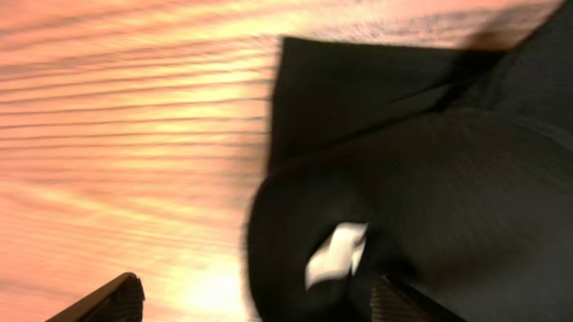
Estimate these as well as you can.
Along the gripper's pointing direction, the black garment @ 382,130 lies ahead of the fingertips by 8.5 centimetres.
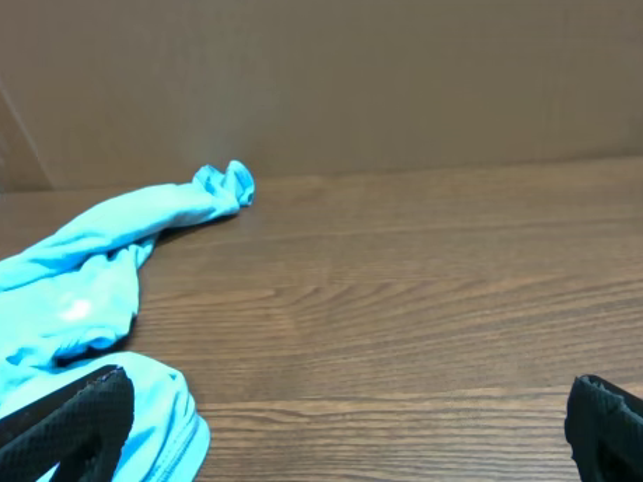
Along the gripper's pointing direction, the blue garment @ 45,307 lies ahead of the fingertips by 23.5 centimetres.
